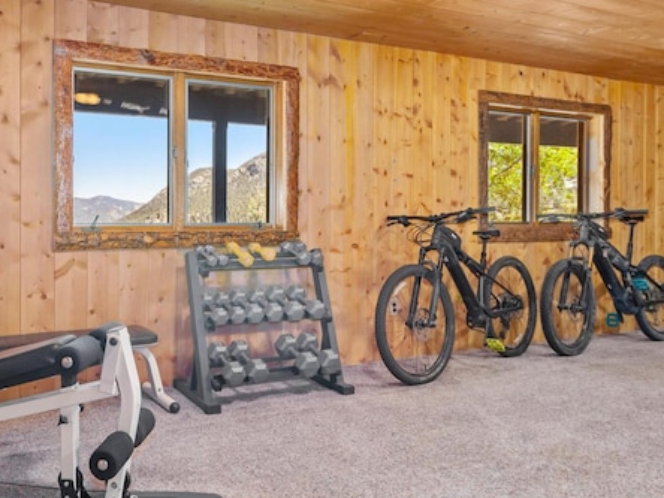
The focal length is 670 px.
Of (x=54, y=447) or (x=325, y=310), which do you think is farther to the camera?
(x=325, y=310)

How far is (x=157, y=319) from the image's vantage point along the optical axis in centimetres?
382

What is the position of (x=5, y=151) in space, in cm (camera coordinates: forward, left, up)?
(335, 168, 50)

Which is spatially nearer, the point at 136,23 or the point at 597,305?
the point at 136,23

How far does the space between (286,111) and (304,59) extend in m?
0.37

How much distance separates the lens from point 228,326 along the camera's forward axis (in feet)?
12.9

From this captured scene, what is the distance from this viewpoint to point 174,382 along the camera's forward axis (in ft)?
12.6

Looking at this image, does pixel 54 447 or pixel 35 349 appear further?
pixel 54 447

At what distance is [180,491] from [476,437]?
4.46ft

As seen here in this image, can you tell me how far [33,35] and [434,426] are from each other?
283cm

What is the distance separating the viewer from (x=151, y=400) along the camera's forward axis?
11.8ft

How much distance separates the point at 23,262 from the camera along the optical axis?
135 inches

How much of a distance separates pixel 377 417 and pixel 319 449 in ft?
1.76

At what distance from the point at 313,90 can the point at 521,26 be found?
1.33 meters

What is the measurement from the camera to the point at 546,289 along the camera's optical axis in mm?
4854

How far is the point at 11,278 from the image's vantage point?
3391 millimetres

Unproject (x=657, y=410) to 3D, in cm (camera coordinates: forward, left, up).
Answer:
(352, -164, -81)

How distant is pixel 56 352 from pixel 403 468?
1.39 m

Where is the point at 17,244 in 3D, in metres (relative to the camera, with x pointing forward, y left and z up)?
(3.40, 1.64, 0.02)

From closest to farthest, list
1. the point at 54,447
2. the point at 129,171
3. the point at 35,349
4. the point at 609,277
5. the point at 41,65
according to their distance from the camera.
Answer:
the point at 35,349, the point at 54,447, the point at 41,65, the point at 129,171, the point at 609,277

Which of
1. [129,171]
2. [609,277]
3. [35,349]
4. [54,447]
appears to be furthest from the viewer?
[609,277]

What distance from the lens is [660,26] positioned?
420 centimetres

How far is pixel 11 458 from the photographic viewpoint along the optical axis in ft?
8.77
